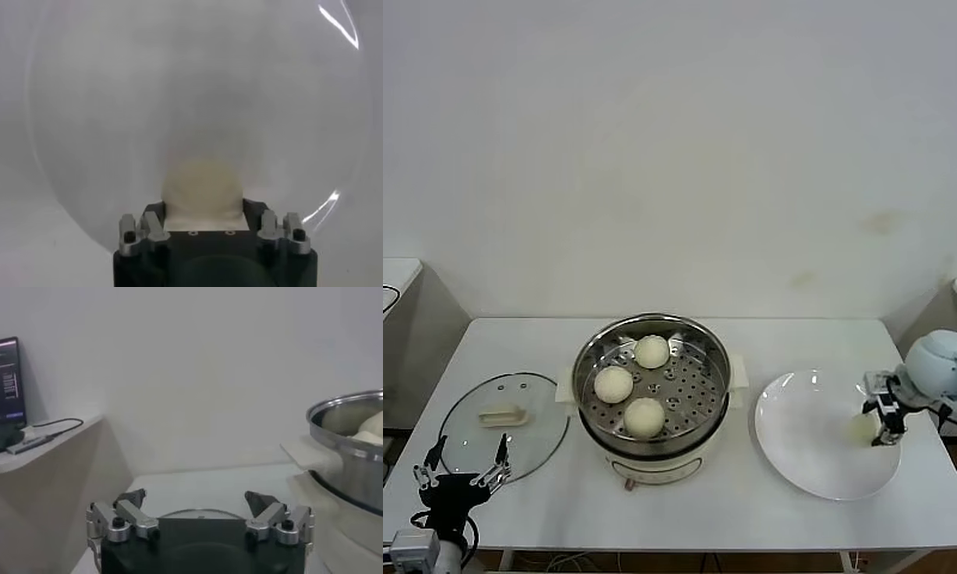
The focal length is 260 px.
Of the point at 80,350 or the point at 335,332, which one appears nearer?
the point at 335,332

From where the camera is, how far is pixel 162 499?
62.9 cm

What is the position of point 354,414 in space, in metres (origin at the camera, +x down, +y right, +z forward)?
(-0.026, 0.264, 0.418)

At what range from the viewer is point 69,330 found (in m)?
0.705

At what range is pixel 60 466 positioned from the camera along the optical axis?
2.702 ft

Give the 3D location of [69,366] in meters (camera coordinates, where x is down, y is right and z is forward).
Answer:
(-0.184, -0.355, 0.732)

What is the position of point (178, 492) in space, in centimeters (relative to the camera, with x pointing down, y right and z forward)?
(15.7, -3.4, 64.8)

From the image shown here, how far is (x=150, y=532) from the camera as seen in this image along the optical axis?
0.468 ft

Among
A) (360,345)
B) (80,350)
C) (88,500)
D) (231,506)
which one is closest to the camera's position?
(231,506)

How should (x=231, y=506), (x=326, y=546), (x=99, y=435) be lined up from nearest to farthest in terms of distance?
(x=326, y=546) → (x=231, y=506) → (x=99, y=435)

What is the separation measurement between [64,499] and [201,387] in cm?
59.7

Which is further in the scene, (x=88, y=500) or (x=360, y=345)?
(x=88, y=500)

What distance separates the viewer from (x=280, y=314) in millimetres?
624

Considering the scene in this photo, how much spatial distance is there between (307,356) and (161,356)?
0.371 meters

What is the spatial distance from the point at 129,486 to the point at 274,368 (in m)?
0.545

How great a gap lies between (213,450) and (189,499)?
17.6 cm

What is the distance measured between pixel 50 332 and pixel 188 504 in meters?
0.608

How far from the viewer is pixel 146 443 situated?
2.487ft

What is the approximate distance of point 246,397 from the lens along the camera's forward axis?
68.5 centimetres

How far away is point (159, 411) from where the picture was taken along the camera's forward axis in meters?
0.728

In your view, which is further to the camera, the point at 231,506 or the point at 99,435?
the point at 99,435

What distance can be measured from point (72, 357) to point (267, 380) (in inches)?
21.54

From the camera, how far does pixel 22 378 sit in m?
0.759
